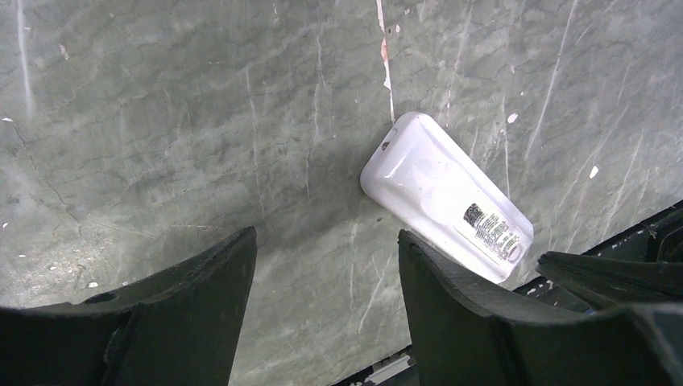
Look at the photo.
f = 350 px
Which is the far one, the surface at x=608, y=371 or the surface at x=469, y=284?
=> the surface at x=469, y=284
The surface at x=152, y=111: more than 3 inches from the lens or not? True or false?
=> true
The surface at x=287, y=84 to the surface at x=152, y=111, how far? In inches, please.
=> 2.1 inches
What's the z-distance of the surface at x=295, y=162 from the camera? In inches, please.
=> 6.4 inches
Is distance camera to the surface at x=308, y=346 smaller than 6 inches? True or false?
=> false
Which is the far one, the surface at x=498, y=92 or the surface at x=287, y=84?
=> the surface at x=498, y=92
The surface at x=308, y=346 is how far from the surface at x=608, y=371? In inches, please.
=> 7.1 inches
